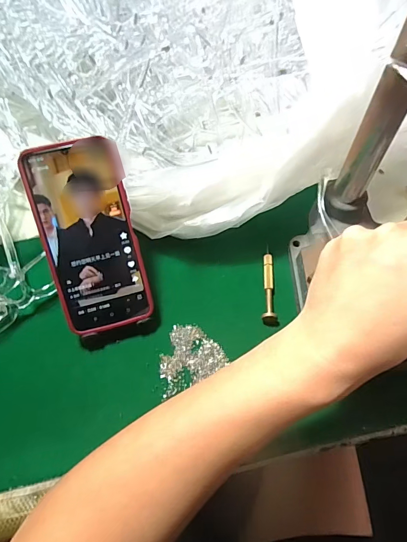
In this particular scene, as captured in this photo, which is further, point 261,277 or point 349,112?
point 261,277

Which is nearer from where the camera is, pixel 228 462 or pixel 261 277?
pixel 228 462

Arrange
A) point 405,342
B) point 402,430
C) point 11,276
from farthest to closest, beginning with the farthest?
point 11,276
point 402,430
point 405,342

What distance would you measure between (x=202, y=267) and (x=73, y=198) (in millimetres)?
149

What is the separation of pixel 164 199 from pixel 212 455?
237 millimetres

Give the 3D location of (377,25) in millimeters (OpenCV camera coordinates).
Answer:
(154, -218, 323)

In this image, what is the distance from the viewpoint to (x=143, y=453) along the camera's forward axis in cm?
21.6

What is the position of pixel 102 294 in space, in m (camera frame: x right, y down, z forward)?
(-0.093, 0.022, 0.337)

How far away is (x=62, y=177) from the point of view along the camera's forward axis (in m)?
0.314

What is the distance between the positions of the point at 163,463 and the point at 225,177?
0.249m

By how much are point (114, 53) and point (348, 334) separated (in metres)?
0.373

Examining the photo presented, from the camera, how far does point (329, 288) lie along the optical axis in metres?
0.223

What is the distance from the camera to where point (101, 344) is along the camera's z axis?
1.160ft

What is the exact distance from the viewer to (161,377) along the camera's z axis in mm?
336

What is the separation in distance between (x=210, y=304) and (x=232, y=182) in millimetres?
124

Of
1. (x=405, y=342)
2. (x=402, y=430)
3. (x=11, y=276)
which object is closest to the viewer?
(x=405, y=342)

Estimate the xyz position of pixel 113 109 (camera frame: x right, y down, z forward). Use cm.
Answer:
(-9.9, -17.8, 40.1)

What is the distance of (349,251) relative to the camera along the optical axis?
21.9 cm

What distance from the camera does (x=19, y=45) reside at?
0.387 m

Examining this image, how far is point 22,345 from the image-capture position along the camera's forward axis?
1.183ft

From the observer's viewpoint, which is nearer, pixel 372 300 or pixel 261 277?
pixel 372 300

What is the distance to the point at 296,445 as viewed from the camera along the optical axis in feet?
0.991

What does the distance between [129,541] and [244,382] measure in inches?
4.18
